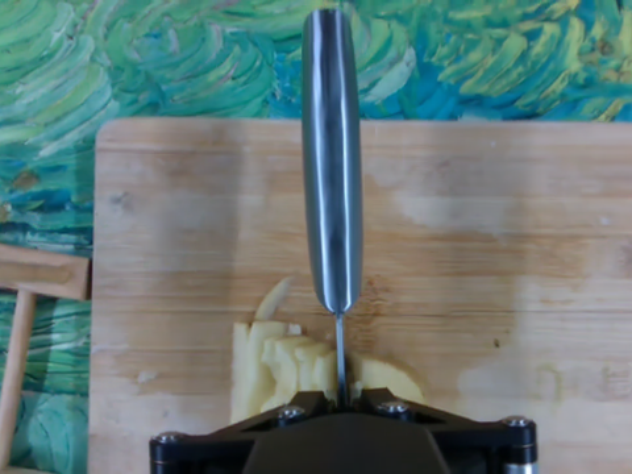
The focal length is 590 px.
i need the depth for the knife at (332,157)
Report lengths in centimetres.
Somewhere near 17.1 cm.

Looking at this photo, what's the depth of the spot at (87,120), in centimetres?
32.8 cm, roughly.

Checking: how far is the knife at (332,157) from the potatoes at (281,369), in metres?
0.138 m

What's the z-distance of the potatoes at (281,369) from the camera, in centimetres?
I'd estimate 28.8 cm.

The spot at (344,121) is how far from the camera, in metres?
Somewhere near 0.170 m.

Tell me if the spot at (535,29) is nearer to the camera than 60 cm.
Yes

